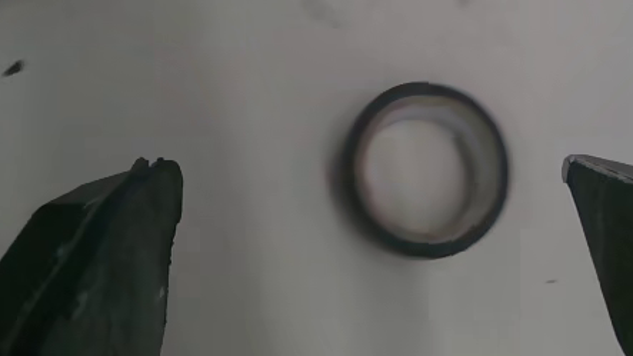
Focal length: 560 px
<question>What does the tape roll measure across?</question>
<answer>around 2.0 inches</answer>
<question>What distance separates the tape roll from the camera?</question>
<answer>around 6.6 inches</answer>
